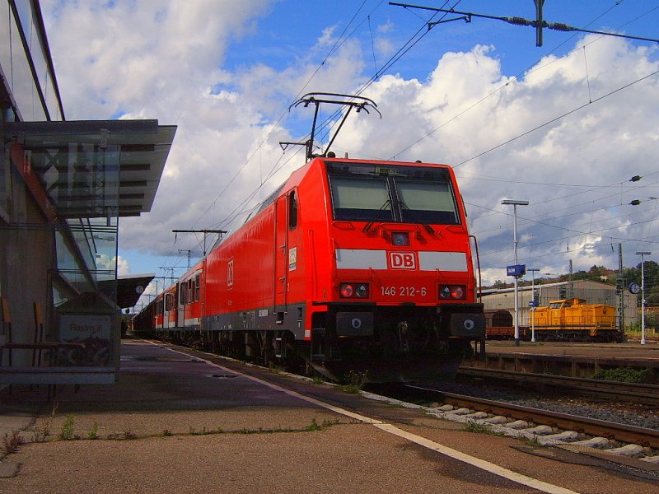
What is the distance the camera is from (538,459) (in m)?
5.92

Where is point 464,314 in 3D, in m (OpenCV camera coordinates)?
(1.98, 0.99, 10.25)

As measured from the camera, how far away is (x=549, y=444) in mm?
6738

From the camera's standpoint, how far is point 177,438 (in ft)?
20.8

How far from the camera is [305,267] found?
34.4 ft

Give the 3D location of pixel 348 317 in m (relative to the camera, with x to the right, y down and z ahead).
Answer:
(0.26, 0.98, 9.66)

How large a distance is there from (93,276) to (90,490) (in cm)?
592

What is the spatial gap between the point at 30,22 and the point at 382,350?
24.2 feet

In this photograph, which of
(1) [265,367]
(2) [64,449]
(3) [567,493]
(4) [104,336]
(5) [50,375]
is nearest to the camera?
(3) [567,493]

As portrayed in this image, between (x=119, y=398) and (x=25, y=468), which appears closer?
(x=25, y=468)

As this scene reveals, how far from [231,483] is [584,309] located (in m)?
44.9

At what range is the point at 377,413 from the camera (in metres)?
8.12

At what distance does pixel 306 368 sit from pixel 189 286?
15281mm

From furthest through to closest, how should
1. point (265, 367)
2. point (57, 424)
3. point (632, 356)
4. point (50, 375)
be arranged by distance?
point (632, 356) → point (265, 367) → point (50, 375) → point (57, 424)

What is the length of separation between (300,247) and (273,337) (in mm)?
2896

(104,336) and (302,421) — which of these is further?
(104,336)

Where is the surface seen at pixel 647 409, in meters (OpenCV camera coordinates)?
(4.83, 2.48, 10.59)

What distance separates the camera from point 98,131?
29.5 feet

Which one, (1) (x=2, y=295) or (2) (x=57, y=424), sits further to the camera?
(1) (x=2, y=295)

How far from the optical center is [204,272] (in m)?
23.1

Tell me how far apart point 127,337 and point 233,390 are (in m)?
52.5

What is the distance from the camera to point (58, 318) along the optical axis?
34.4 ft

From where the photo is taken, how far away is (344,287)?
32.4 feet
